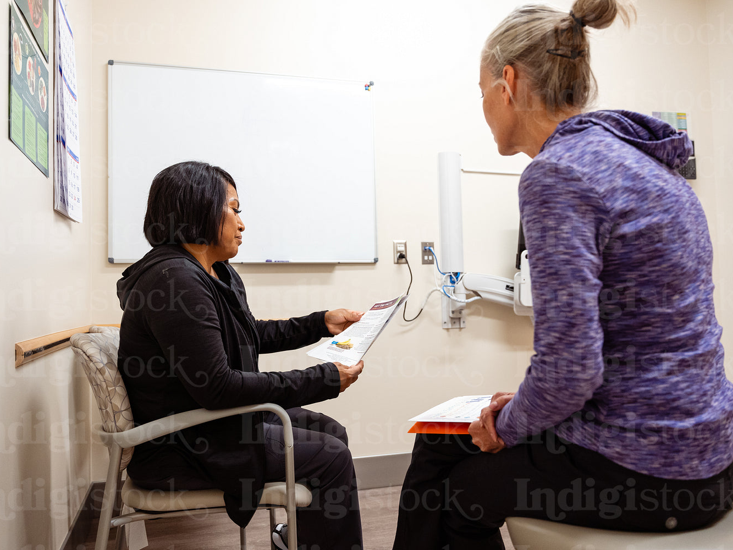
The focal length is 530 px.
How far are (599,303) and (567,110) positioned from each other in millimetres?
408

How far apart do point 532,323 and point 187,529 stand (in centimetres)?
199

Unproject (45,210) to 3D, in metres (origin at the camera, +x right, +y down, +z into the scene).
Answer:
(-0.90, -0.18, 1.47)

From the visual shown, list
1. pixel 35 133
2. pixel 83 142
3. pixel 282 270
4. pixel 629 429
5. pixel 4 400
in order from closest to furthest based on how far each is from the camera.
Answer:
1. pixel 629 429
2. pixel 4 400
3. pixel 35 133
4. pixel 83 142
5. pixel 282 270

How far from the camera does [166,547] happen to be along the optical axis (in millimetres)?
1931

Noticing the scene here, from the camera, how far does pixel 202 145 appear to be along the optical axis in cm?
243

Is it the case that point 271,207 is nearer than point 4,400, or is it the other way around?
point 4,400

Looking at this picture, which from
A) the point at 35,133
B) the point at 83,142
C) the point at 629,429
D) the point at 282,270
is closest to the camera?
the point at 629,429

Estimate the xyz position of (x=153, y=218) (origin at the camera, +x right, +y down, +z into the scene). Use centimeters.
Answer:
(-55, -15, 136)

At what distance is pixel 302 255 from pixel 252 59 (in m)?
0.98

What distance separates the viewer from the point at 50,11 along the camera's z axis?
1.59 metres

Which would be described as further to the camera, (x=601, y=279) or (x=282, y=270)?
(x=282, y=270)

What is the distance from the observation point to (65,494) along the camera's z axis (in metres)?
1.62

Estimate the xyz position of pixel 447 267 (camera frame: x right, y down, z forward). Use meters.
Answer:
(0.42, -0.04, 2.71)

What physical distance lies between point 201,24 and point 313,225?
1.08 meters

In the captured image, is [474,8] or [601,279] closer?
[601,279]

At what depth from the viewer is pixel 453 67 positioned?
2.82 metres

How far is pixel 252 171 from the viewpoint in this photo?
2487mm

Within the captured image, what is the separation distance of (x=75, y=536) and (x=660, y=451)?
1811 millimetres

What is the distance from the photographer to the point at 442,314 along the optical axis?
2.74m

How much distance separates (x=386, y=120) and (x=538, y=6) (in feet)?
5.74

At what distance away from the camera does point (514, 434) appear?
89 cm

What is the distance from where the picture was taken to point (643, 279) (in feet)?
2.62
